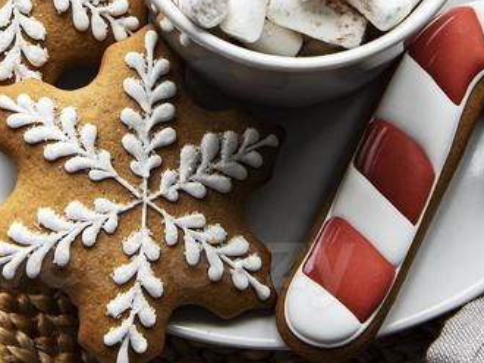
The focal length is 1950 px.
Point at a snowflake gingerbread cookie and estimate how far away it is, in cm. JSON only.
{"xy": [129, 202], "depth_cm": 52.9}
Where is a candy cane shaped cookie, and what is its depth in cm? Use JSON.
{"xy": [436, 149], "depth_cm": 53.5}
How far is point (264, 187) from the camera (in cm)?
54.9
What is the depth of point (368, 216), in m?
0.532
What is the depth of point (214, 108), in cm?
54.9
